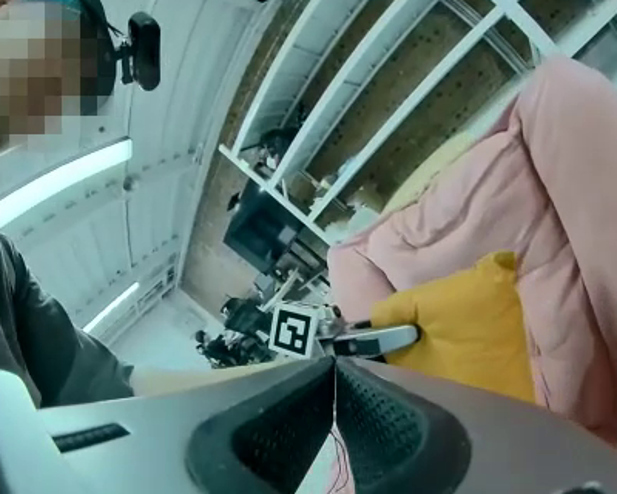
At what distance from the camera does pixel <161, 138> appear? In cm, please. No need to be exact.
The depth is 244 cm.
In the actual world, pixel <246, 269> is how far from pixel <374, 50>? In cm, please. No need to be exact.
About 361 cm apart.
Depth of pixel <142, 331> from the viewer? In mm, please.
It's roughly 4634 mm from the lens.
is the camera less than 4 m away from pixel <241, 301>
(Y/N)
Y.
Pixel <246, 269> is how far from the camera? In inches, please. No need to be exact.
It's roughly 160 in from the lens.
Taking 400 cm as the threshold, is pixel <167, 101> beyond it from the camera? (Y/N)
N.
